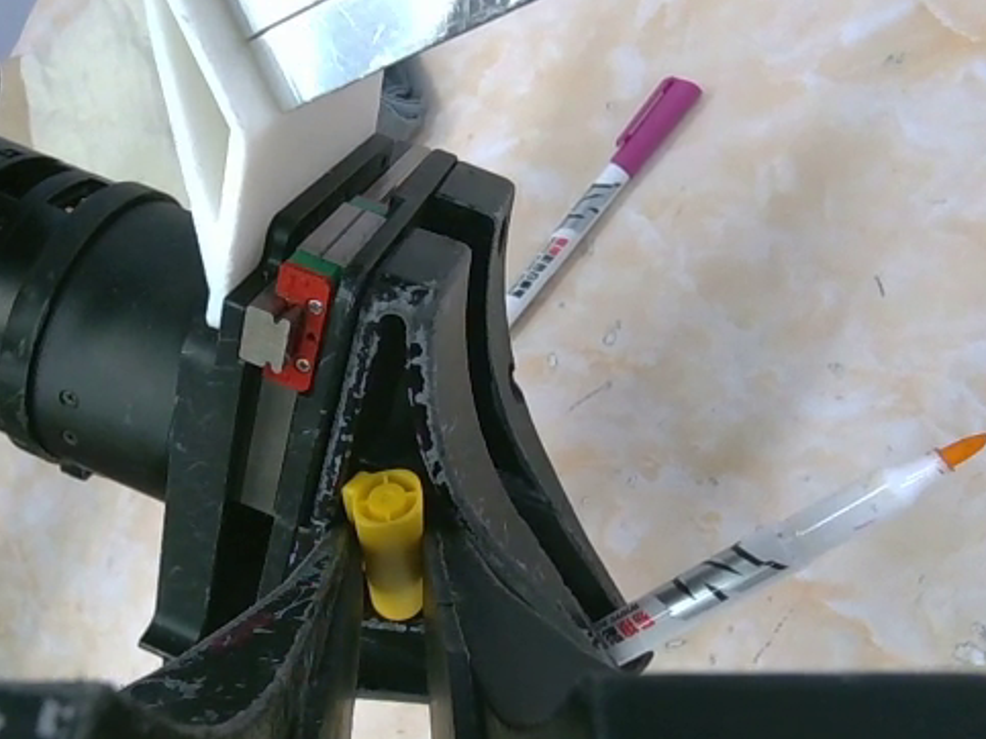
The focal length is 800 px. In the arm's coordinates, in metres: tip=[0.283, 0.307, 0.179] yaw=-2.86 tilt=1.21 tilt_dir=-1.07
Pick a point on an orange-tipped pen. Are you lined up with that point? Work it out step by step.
Orange-tipped pen: at (954, 454)
Where the gripper would land if lowered straight down: (392, 537)
Error right in the image ≈ 0.092 m
Error up in the image ≈ 0.011 m
Image right, in the arm's axes = (cos(yaw), sin(yaw)) = (cos(-2.86), sin(-2.86)) = (-0.961, -0.278)
Image up, in the arm's axes = (-sin(yaw), cos(yaw)) = (0.278, -0.961)
Move = error right × image right + error up × image up = 0.092 × (-0.961, -0.278) + 0.011 × (0.278, -0.961) = (-0.085, -0.036) m
Target = tip + move = (0.283, 0.307) + (-0.085, -0.036) = (0.198, 0.271) m
Distance to move = √((-0.085)² + (-0.036)²) = 0.092 m
Lined up (within 0.02 m)? 0.092 ≥ 0.02, so no
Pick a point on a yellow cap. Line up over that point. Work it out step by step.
Yellow cap: at (382, 503)
Where the gripper would land if lowered straight down: (392, 537)
Error right in the image ≈ 0.010 m
Error up in the image ≈ 0.002 m
Image right, in the arm's axes = (cos(yaw), sin(yaw)) = (cos(-2.86), sin(-2.86)) = (-0.961, -0.278)
Image up, in the arm's axes = (-sin(yaw), cos(yaw)) = (0.278, -0.961)
Move = error right × image right + error up × image up = 0.010 × (-0.961, -0.278) + 0.002 × (0.278, -0.961) = (-0.009, -0.005) m
Target = tip + move = (0.283, 0.307) + (-0.009, -0.005) = (0.274, 0.302) m
Distance to move = √((-0.009)² + (-0.005)²) = 0.010 m
Lined up to begin with (within 0.02 m)? 0.010 < 0.02, so yes
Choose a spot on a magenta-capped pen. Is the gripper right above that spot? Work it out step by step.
Magenta-capped pen: at (672, 96)
Where the gripper would land if lowered straight down: (392, 537)
Error right in the image ≈ 0.037 m
Error up in the image ≈ 0.185 m
Image right, in the arm's axes = (cos(yaw), sin(yaw)) = (cos(-2.86), sin(-2.86)) = (-0.961, -0.278)
Image up, in the arm's axes = (-sin(yaw), cos(yaw)) = (0.278, -0.961)
Move = error right × image right + error up × image up = 0.037 × (-0.961, -0.278) + 0.185 × (0.278, -0.961) = (0.016, -0.188) m
Target = tip + move = (0.283, 0.307) + (0.016, -0.188) = (0.299, 0.119) m
Distance to move = √(0.016² + (-0.188)²) = 0.189 m
Lined up (within 0.02 m)? 0.189 ≥ 0.02, so no
